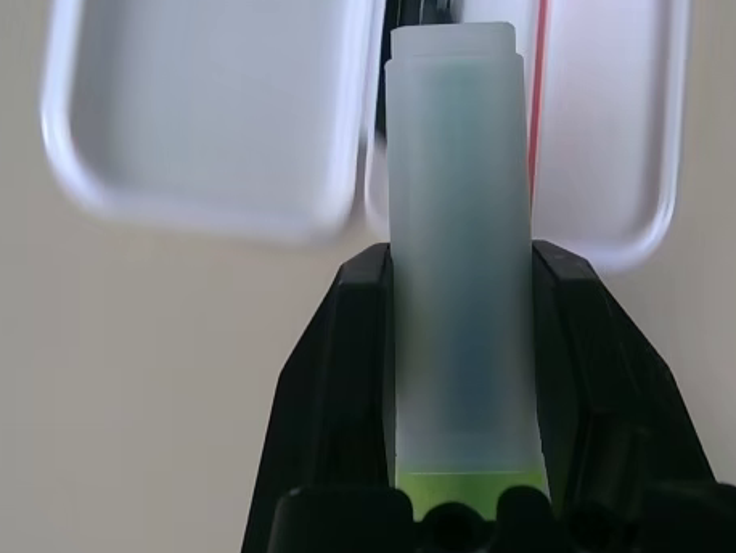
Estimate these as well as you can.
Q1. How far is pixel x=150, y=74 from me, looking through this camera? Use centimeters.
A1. Approximately 14.3 cm.

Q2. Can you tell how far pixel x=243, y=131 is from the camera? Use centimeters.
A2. Approximately 16.2 cm.

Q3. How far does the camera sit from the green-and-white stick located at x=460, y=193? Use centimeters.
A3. Approximately 10.8 cm.

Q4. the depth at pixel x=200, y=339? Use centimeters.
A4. Approximately 22.2 cm.

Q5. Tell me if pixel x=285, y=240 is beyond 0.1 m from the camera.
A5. Yep.

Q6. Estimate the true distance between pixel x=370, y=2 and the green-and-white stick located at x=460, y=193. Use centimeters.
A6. Approximately 10.6 cm.

